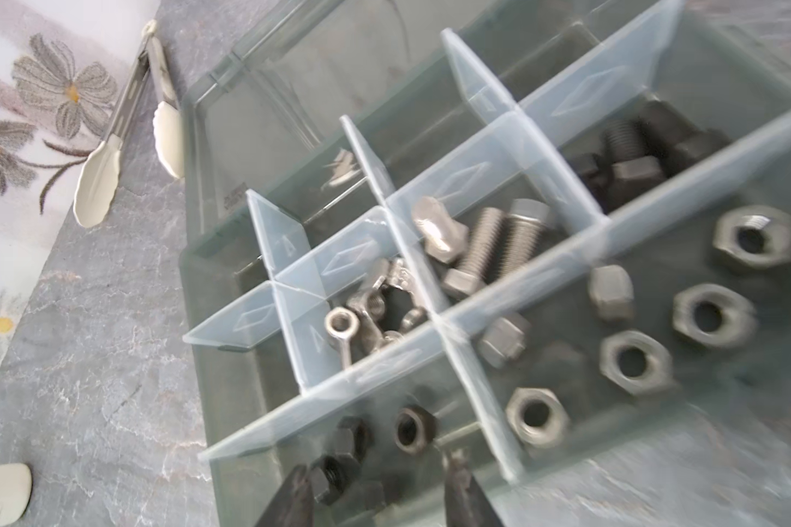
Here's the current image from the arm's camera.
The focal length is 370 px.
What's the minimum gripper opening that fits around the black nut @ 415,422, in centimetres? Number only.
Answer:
2.1
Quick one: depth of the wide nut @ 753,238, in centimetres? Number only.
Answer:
15.6
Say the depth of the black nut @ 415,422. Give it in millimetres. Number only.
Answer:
204
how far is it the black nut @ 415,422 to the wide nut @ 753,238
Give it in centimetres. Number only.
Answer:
17.1
